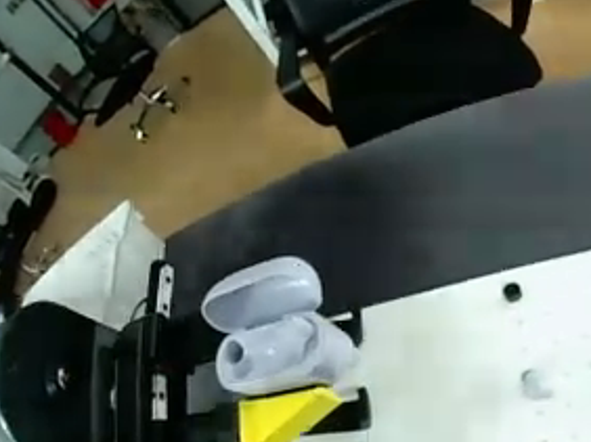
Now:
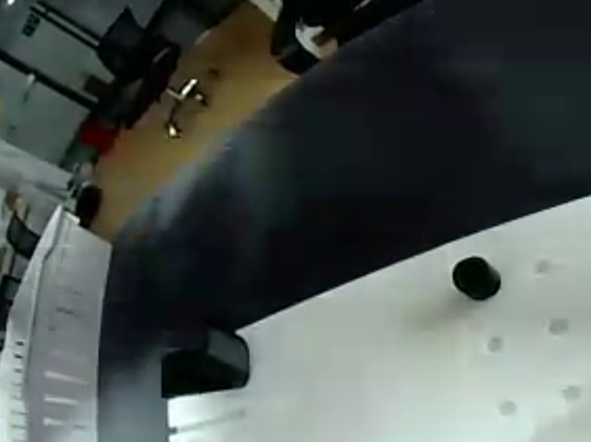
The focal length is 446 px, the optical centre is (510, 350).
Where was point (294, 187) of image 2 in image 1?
[380, 229]
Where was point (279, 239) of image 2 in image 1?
[373, 261]
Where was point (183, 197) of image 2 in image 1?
[260, 217]
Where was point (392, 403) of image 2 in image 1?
[465, 353]
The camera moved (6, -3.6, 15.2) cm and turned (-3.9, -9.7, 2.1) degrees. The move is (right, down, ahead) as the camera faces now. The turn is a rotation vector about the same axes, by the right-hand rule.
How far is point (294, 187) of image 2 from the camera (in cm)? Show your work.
Same point in image 1: (380, 229)
Lens distortion: too large to triangulate
Depth by eye ≈ 20.1 cm
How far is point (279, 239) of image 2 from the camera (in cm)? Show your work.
Same point in image 1: (373, 261)
Lens distortion: too large to triangulate
Depth by eye ≈ 19.5 cm
